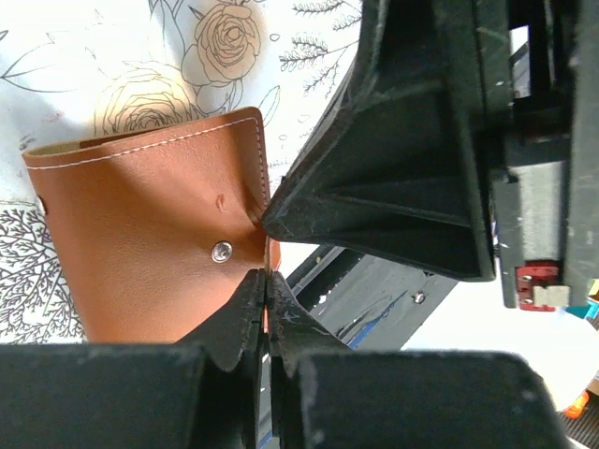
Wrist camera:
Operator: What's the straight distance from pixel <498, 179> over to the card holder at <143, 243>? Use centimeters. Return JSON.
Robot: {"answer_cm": 10.4}
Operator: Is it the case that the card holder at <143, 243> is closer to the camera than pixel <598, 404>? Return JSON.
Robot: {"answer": true}
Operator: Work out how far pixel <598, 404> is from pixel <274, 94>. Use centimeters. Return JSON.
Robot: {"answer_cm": 381.8}
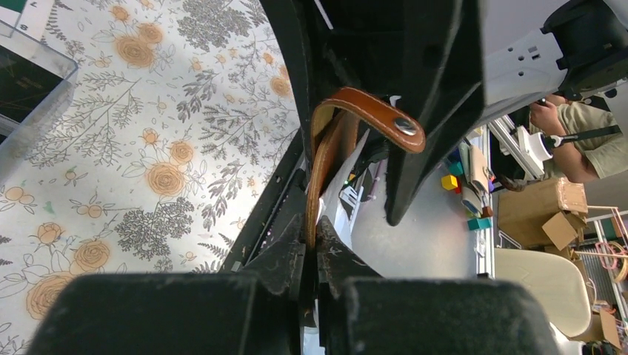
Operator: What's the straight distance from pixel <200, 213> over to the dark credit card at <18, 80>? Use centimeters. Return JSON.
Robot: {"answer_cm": 20.2}
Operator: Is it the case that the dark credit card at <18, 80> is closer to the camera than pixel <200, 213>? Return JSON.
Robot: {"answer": true}
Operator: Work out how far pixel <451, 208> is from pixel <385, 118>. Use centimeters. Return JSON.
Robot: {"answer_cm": 71.9}
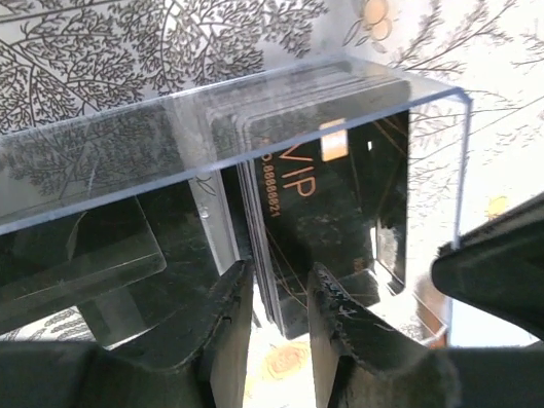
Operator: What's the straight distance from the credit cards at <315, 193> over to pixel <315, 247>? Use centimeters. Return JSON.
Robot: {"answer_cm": 2.0}
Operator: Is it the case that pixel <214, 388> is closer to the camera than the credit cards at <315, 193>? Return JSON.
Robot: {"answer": true}
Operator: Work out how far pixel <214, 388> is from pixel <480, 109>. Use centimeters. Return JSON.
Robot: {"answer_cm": 18.5}
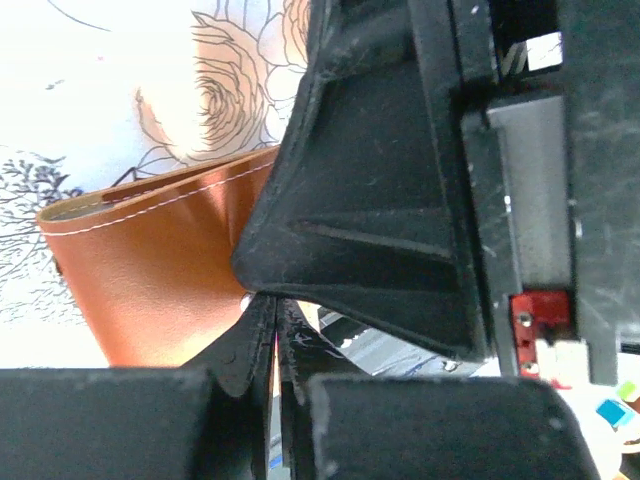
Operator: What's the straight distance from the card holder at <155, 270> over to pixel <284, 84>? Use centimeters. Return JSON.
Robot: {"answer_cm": 6.8}
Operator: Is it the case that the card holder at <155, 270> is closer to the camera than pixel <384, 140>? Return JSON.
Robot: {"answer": false}
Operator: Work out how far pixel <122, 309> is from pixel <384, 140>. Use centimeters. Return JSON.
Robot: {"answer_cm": 9.0}
